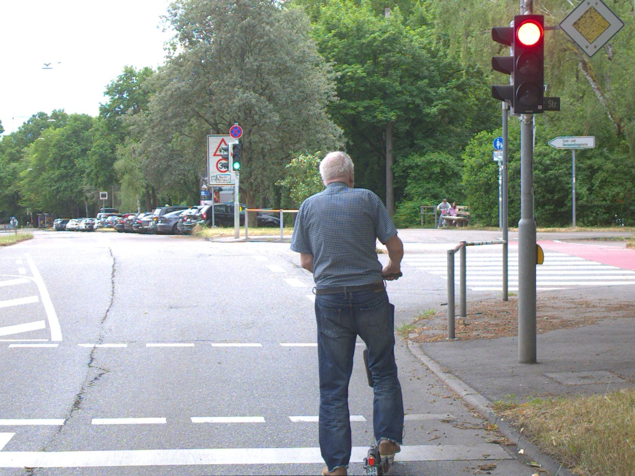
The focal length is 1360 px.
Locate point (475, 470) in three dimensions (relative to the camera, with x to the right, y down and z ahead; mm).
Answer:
(926, 1355, 8004)

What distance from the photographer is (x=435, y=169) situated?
6077cm

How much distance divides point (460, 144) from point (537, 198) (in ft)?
57.4

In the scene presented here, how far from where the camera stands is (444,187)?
197 feet

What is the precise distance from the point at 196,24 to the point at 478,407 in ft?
149

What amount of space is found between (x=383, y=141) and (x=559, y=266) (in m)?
37.2

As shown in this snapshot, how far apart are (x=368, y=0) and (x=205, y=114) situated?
19840 millimetres

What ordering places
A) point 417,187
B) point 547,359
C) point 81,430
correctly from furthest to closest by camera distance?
point 417,187, point 547,359, point 81,430

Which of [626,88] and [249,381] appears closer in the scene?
[249,381]

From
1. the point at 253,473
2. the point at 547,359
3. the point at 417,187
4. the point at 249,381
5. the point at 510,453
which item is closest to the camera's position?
the point at 253,473

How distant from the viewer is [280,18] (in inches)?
2022

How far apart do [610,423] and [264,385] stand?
13.6 feet

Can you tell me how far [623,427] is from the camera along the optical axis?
7752 mm

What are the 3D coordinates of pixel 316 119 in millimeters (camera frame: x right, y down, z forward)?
(-26, -4557, 52385)

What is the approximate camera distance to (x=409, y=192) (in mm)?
64992

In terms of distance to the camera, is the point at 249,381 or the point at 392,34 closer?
the point at 249,381

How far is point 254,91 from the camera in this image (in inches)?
1999

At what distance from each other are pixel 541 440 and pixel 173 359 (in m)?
5.69

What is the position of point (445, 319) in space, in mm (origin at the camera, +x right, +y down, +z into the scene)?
(1631, 1027, 17392)

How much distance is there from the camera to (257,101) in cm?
5017

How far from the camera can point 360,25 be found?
201 feet

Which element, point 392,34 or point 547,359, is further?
point 392,34

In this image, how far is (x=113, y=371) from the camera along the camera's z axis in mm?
12287
